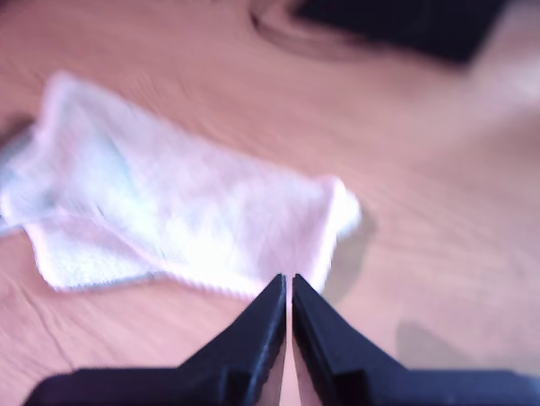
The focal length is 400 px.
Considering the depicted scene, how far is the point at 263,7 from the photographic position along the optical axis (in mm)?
407

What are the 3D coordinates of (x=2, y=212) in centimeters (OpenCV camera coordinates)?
(-20.8, 0.7, 32.3)

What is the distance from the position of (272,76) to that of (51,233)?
216 mm

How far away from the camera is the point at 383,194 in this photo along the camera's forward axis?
0.278 meters

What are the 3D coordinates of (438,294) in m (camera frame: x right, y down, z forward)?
(0.099, 0.054, 0.238)

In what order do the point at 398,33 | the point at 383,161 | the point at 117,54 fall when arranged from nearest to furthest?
the point at 383,161 < the point at 398,33 < the point at 117,54

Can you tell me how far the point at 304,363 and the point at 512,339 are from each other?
0.174 m

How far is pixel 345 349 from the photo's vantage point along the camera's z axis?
0.277 feet

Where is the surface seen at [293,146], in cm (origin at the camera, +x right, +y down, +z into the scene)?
(1.8, -4.3, 31.3)

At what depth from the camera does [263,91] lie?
0.349 meters

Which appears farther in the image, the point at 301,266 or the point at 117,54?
the point at 117,54

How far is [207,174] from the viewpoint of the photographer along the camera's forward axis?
31.5 centimetres

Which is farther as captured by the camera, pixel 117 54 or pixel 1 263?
pixel 117 54

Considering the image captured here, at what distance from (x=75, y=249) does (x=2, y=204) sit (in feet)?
0.263

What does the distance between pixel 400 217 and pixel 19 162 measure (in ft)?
1.001

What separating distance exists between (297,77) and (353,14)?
0.277 ft

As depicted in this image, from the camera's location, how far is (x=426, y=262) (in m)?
0.248

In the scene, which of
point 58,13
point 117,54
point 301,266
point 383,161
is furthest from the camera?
point 58,13

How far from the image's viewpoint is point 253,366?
0.256 ft

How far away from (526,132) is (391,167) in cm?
9.6

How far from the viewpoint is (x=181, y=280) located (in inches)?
10.84

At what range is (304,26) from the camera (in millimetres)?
381

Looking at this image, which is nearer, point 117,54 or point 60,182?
point 60,182
